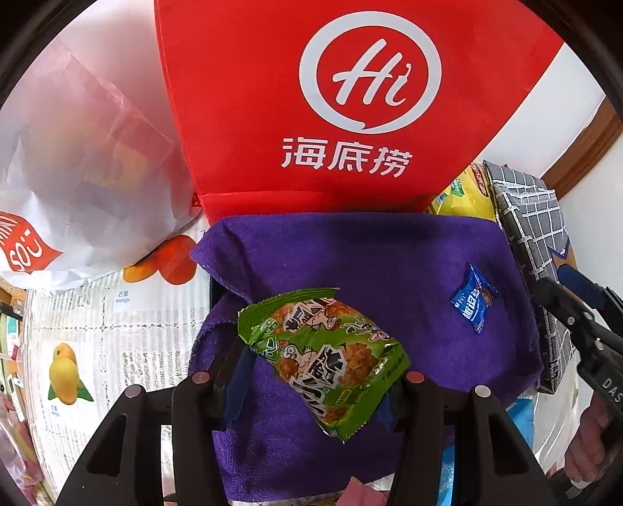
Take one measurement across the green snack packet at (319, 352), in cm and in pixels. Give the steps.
Physical span ~ 4.3 cm
Edge pixels: (285, 383), (362, 314)
Apparent span = sqrt((362 - 285)**2 + (383 - 314)**2) = 103 px
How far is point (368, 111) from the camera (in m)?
0.117
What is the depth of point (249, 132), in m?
0.125
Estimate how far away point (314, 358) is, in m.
0.088
